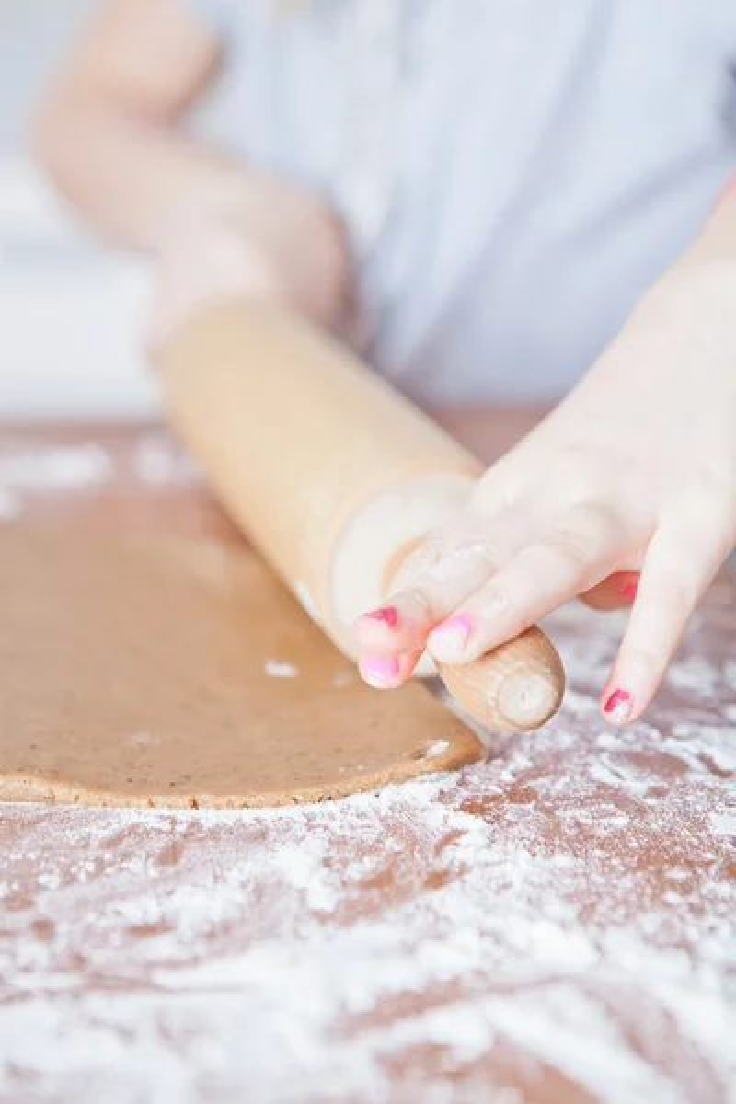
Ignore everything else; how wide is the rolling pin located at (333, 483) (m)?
0.066 m
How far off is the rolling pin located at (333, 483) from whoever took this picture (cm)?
About 62.3 cm.
